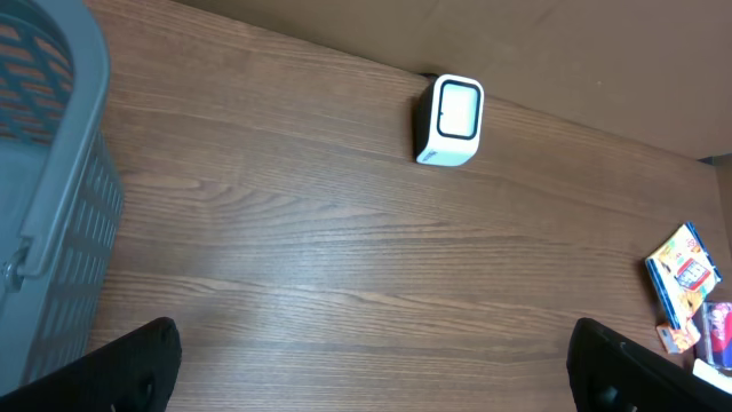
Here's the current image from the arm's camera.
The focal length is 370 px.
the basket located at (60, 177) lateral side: Left
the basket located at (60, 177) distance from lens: 194 mm
